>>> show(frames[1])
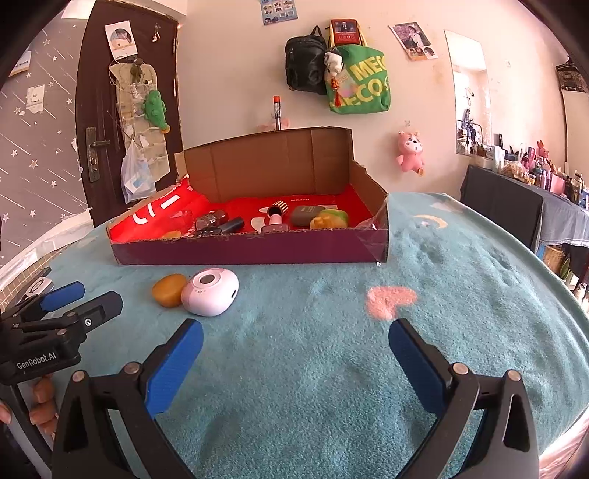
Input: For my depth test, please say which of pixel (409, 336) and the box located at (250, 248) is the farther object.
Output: the box located at (250, 248)
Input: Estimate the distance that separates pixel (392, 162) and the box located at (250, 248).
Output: 120.0 cm
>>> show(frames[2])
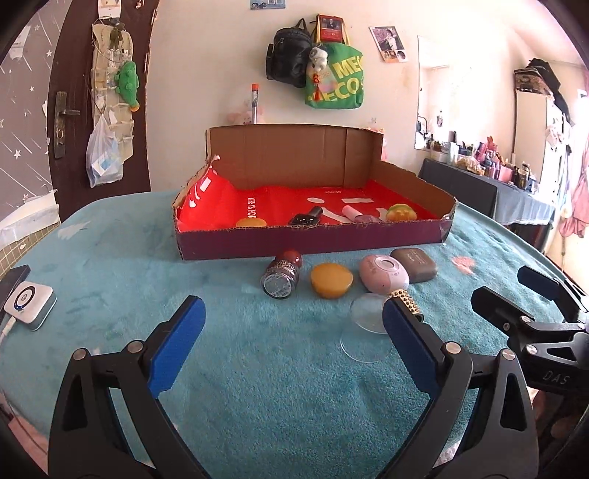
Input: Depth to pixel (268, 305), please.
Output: 18.1 cm
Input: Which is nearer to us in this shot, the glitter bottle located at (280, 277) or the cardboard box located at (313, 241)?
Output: the glitter bottle
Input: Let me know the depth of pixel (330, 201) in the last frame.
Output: 41.5 cm
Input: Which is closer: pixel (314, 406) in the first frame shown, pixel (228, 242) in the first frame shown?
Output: pixel (314, 406) in the first frame shown
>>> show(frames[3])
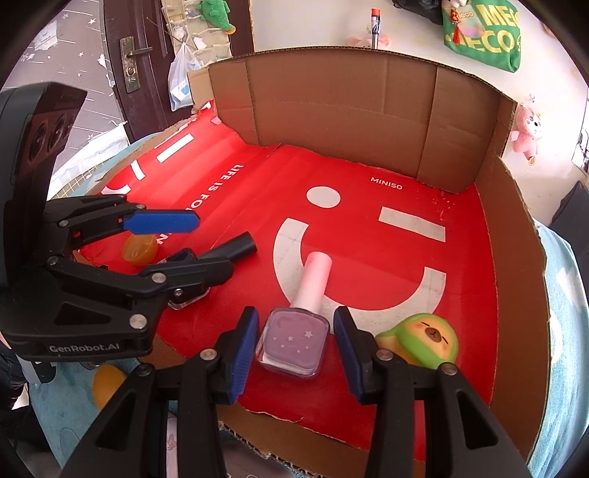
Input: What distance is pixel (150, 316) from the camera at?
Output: 7.4 cm
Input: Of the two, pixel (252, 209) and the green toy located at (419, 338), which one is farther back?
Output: pixel (252, 209)
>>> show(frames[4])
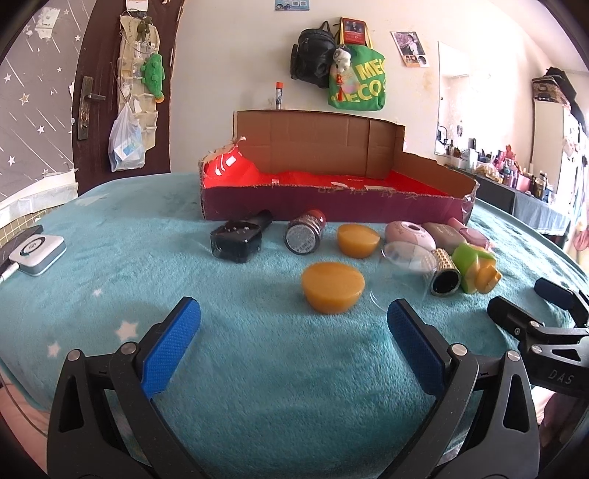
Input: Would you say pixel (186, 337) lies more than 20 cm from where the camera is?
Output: no
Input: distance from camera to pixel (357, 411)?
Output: 6.8 cm
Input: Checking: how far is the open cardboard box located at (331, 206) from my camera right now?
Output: 23.2 cm
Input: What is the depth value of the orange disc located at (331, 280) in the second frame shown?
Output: 18.9 cm
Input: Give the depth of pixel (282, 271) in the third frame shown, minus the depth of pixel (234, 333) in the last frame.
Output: 4.9 cm
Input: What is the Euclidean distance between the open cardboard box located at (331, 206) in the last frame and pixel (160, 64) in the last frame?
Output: 117.9 cm
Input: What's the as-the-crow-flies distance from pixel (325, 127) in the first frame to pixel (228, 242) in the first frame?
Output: 30.3 cm
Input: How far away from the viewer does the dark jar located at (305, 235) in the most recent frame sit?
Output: 18.0 cm
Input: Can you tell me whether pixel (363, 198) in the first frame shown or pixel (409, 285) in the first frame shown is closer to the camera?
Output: pixel (409, 285) in the first frame shown
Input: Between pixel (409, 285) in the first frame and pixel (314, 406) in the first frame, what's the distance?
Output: 13.5 cm
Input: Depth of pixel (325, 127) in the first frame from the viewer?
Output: 37.4 cm
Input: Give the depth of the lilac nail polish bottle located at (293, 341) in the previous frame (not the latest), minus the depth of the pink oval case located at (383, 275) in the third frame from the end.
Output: -7.8 cm
